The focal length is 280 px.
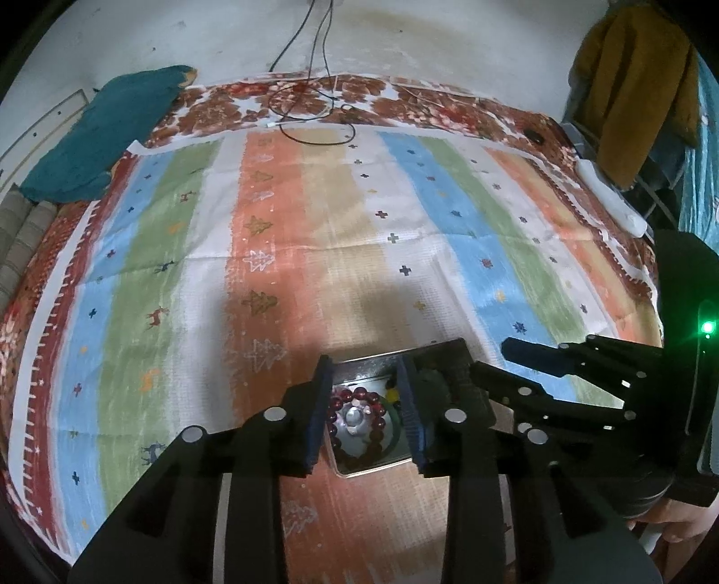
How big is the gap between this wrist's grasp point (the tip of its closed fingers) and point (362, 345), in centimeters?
16.8

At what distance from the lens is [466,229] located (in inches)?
17.19

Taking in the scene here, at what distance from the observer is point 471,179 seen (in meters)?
0.556

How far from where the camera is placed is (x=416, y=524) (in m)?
0.187

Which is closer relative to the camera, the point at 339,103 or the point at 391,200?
the point at 391,200

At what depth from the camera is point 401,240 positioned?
0.396m

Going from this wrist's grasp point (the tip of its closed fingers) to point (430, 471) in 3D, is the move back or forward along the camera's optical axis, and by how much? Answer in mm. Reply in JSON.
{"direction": "back", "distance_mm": 65}

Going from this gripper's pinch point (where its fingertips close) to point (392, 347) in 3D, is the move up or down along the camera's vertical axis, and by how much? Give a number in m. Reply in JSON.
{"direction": "down", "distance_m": 0.022}

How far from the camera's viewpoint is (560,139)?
814 millimetres

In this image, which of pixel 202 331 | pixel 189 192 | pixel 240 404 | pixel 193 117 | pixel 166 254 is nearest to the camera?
pixel 240 404

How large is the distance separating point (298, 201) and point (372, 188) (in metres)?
0.134

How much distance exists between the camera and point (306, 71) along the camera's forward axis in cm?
69.9

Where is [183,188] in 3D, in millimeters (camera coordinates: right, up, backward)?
(-331, 197, -399)

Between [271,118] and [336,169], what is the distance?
12.09 inches

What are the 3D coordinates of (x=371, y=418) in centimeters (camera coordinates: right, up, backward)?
(0.7, -11.9, -24.9)

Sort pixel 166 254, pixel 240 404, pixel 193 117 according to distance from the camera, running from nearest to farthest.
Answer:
pixel 240 404 → pixel 166 254 → pixel 193 117

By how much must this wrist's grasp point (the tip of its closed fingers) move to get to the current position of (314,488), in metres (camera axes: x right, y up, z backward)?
(-0.044, -0.137, -0.070)

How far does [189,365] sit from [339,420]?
0.547ft

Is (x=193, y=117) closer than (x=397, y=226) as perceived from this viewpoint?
No

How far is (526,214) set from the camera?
0.519 m

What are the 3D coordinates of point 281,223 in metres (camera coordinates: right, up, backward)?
(-0.121, 0.106, -0.381)

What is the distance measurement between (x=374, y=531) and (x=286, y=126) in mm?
758

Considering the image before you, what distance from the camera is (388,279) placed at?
1.165 feet

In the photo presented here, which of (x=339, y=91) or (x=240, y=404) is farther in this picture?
(x=339, y=91)

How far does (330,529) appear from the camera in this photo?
0.178 metres

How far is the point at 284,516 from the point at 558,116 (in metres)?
1.678

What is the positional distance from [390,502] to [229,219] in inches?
16.30
